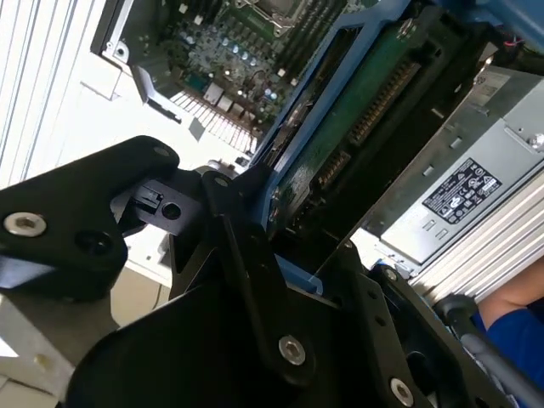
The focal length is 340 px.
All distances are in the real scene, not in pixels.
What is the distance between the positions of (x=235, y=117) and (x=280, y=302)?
1.307ft

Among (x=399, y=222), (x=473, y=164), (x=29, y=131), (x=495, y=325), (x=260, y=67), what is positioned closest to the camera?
(x=473, y=164)

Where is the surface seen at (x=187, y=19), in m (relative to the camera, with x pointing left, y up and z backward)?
(0.102, 0.225, -0.410)

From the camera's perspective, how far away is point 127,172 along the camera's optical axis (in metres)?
0.093

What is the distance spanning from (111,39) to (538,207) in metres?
0.651

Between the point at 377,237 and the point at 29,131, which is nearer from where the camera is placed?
the point at 377,237

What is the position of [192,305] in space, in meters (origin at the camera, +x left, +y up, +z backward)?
(0.017, -0.023, -0.075)

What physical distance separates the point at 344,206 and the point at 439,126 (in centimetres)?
3.9

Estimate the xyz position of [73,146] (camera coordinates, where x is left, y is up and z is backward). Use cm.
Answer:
(31.1, 8.8, -52.8)

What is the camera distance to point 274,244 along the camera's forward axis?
4.80 inches

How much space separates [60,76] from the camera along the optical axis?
1.554 ft

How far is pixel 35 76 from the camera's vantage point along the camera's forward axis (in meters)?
0.477

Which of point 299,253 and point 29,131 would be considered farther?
point 29,131

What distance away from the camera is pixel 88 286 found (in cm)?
6.7

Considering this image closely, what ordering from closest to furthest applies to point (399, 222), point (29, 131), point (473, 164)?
point (473, 164), point (399, 222), point (29, 131)

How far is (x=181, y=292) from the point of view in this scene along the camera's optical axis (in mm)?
97

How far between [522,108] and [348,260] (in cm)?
29.8

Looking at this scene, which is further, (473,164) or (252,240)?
(473,164)

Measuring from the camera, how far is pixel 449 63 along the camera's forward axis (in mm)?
97

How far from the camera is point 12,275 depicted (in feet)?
0.203

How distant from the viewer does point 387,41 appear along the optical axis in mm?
109

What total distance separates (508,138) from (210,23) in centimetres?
35.5
